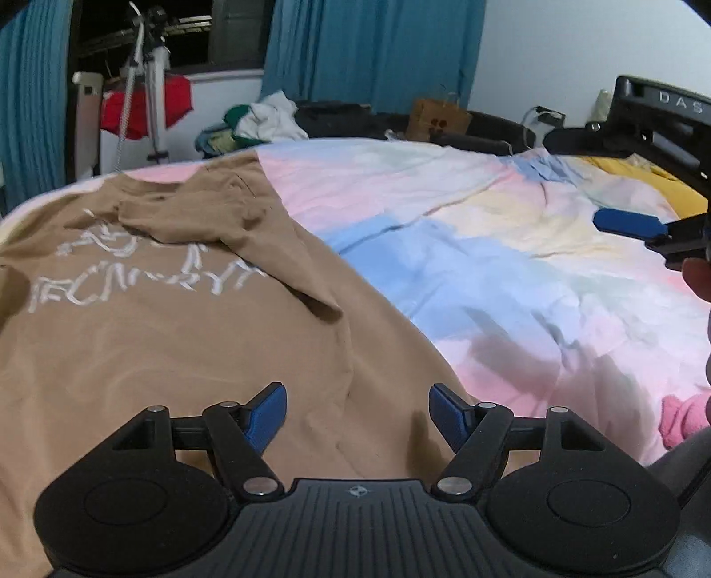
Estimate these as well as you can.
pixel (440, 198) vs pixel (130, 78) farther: Pixel (130, 78).
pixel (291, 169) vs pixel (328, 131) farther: Pixel (328, 131).
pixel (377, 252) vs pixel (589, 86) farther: Pixel (589, 86).
